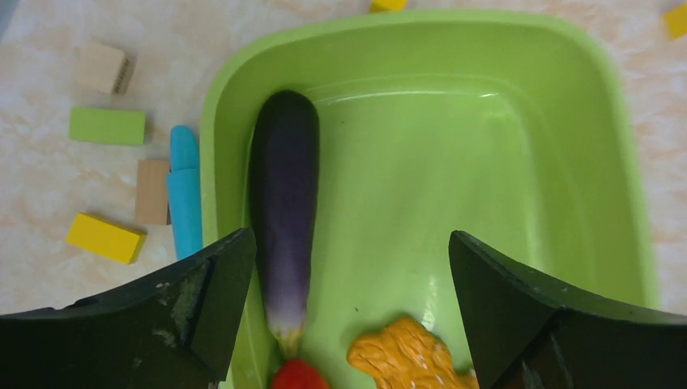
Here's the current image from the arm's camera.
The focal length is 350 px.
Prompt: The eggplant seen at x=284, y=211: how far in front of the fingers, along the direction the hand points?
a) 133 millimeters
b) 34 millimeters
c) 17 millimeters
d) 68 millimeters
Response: d

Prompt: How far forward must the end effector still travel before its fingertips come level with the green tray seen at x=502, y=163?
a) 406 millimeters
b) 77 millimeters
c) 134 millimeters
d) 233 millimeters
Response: c

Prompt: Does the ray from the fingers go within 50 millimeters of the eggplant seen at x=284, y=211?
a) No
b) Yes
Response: a

